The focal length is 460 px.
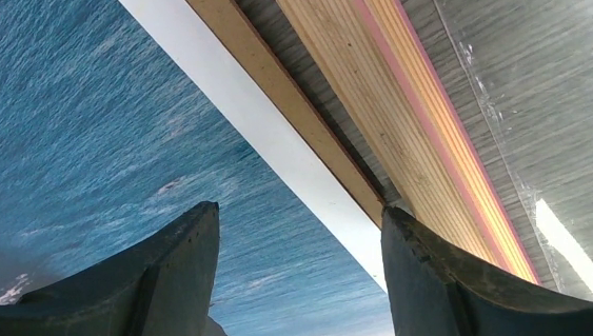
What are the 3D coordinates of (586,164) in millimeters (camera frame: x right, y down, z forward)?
(85, -1, 131)

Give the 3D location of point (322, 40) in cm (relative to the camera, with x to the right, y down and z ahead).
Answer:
(0.7, -3.4, 12.1)

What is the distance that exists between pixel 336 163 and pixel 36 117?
0.112 m

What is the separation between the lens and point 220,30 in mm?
130

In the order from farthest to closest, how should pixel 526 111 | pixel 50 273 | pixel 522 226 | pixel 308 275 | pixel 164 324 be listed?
pixel 50 273 → pixel 308 275 → pixel 522 226 → pixel 526 111 → pixel 164 324

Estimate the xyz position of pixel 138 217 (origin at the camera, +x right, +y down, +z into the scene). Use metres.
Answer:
(-0.066, 0.021, 0.191)

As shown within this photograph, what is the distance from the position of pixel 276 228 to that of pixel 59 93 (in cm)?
9.1

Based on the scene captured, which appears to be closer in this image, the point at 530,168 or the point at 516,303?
the point at 516,303

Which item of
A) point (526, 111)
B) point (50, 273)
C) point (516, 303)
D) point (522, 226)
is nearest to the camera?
point (516, 303)

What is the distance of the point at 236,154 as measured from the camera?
0.515 feet

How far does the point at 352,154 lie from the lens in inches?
5.86

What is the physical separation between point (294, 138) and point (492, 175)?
0.063m

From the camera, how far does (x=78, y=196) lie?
0.627 feet

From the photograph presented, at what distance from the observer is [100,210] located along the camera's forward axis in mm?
194

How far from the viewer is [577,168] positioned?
0.133 metres

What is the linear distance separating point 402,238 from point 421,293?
0.062 feet

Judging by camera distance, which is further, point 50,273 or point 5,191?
point 50,273

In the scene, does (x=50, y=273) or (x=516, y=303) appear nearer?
(x=516, y=303)

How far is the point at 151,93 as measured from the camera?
0.150m

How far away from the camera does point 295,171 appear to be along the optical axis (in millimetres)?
154

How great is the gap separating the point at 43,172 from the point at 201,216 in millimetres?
96

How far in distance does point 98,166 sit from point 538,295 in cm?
15.7

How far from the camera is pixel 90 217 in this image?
0.198 metres
